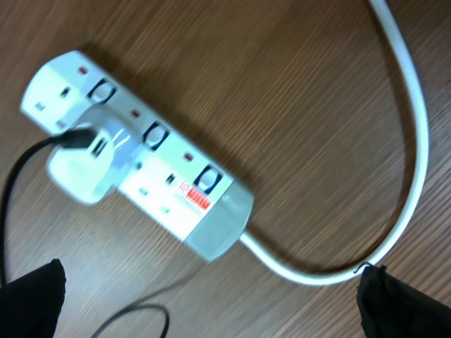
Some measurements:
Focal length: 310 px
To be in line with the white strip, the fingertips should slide 7 centimeters to the right.
